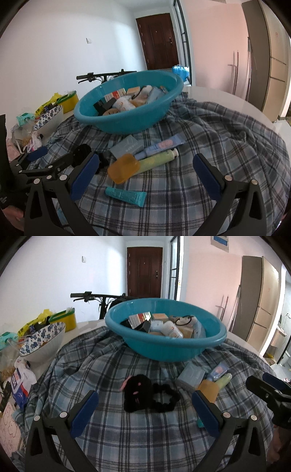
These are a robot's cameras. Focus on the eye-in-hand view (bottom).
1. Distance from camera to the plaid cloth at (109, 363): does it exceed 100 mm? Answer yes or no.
yes
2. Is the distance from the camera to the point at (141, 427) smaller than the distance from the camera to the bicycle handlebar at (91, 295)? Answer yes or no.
yes
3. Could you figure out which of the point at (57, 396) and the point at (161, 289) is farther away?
the point at (161, 289)
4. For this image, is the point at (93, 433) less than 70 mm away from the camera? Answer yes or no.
no
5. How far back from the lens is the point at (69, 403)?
152 mm
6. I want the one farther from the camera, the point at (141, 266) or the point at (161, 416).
the point at (141, 266)
